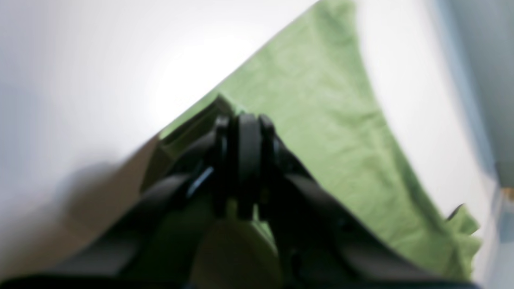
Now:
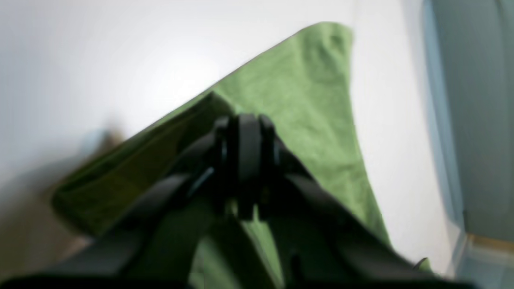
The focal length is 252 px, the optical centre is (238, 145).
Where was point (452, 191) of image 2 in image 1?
[480, 145]
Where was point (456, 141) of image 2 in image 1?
[476, 96]
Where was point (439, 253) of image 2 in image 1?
[476, 205]
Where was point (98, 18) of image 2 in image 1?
out of view
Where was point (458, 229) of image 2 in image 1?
[492, 182]
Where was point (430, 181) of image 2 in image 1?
[455, 132]
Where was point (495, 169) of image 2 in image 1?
out of view
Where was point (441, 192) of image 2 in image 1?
[468, 144]
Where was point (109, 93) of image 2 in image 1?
[194, 41]
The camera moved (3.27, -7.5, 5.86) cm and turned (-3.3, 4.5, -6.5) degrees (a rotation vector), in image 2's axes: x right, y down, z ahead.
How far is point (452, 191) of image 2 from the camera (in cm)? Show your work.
Match in image 1: (480, 145)
Lens distortion: small
Without the rotation = (480, 145) rotated by (3.3, -4.5, 6.5) degrees = (444, 155)
Shift in y = 155 - 191 = -36 px
Pixels from centre = 155 - 145 = 10 px
Depth = (focal length × move down - pixels from centre × move ahead) / shift = (252 × (-7.5) - 10 × 5.86) / (-36) = (-1890 - 58.6) / (-36) = -1948.6 / (-36) = 54.1 cm
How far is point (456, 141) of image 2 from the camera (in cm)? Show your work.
Match in image 1: (476, 96)
Lens distortion: small
Without the rotation = (476, 96) rotated by (3.3, -4.5, 6.5) degrees = (448, 109)
Shift in y = 109 - 141 = -32 px
Pixels from centre = 109 - 145 = -36 px
Depth = (focal length × move down - pixels from centre × move ahead) / shift = (252 × (-7.5) - (-36) × 5.86) / (-32) = (-1890 - (-210.96)) / (-32) = -1679.04 / (-32) = 52.5 cm
